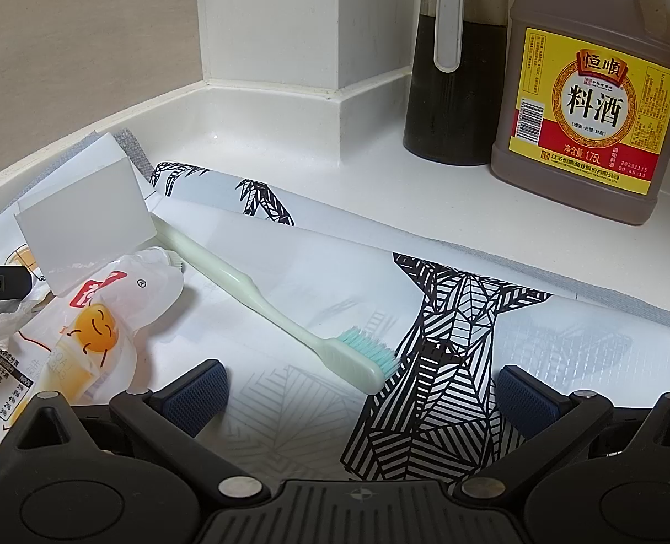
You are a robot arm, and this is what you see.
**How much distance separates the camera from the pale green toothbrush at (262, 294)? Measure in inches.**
7.3 in

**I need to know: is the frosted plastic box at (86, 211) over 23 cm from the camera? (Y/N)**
N

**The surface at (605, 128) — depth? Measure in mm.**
222 mm

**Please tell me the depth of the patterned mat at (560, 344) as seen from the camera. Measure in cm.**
14.3 cm

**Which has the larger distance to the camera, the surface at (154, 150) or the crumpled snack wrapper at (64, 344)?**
the surface at (154, 150)

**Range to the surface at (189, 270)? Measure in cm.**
20.1 cm

